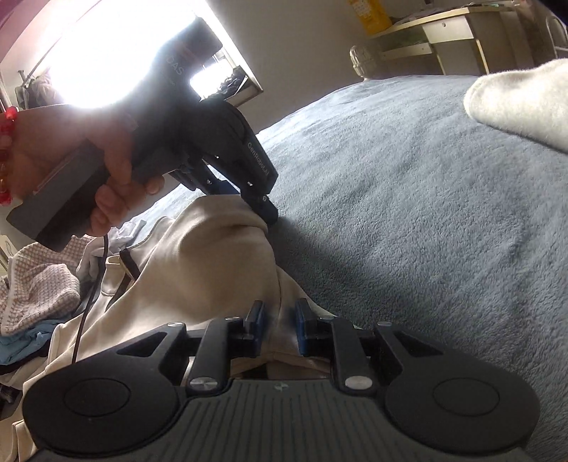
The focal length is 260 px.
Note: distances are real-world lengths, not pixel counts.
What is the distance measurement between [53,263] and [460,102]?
0.931 metres

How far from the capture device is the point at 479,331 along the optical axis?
0.279ft

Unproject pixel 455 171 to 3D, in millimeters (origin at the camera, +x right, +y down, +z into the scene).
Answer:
(135, -56, 169)

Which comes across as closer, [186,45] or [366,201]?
[186,45]

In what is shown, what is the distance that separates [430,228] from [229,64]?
7.445 ft

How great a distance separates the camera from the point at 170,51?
0.128 m

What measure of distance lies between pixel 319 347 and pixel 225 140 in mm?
143

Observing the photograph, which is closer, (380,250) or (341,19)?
(380,250)

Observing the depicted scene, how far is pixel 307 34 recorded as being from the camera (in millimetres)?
1151

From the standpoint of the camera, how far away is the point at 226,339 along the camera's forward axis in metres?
0.082

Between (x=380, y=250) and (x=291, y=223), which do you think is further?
(x=291, y=223)

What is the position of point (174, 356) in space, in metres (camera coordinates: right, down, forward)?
(-0.033, 0.035, 0.073)

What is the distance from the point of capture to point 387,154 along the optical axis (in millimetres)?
250

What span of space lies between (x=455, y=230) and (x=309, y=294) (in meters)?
0.098

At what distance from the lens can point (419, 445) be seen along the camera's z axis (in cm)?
3.3

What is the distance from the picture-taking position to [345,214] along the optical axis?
0.205m

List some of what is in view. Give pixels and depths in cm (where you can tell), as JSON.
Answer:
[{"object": "desk", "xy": [443, 38]}, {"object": "blue-grey bed cover", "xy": [408, 213], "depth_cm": 16.6}, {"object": "white garment", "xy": [522, 95]}]

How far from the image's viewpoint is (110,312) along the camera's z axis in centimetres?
24.2
